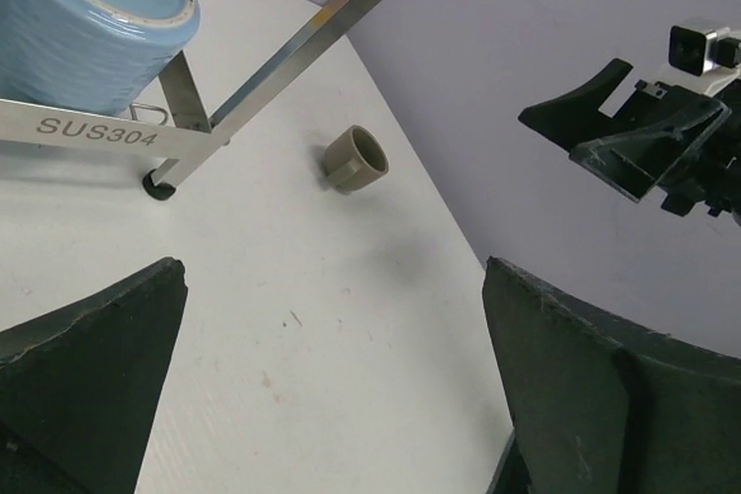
Measured along the approach axis, the fingertips are short of the light blue cup by 11.0 cm.
Compared with the jaws, the light blue cup is off to the left.
